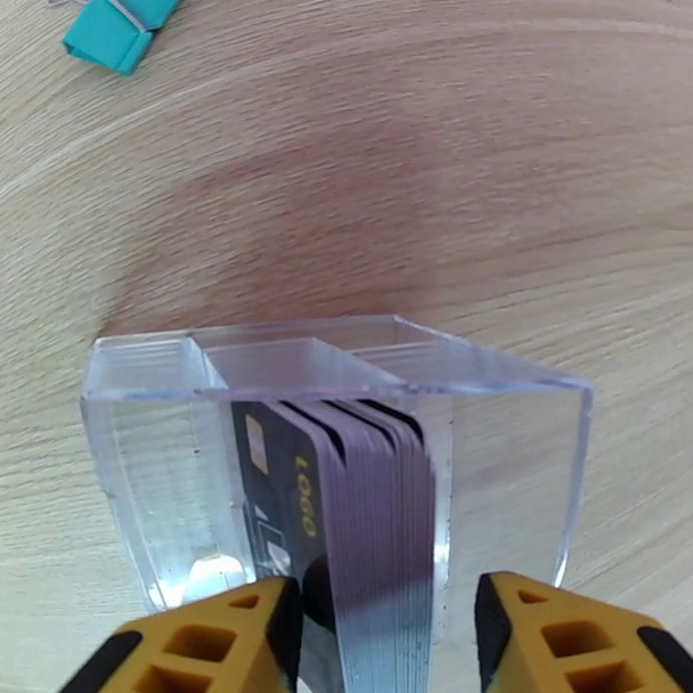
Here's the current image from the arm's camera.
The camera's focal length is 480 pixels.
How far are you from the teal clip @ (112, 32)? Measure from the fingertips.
My estimate: 160 millimetres.

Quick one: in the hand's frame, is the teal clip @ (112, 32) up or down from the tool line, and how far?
It's 124 millimetres up.

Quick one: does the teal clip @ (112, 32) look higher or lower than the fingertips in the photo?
In the photo, the teal clip @ (112, 32) appears higher than the fingertips.

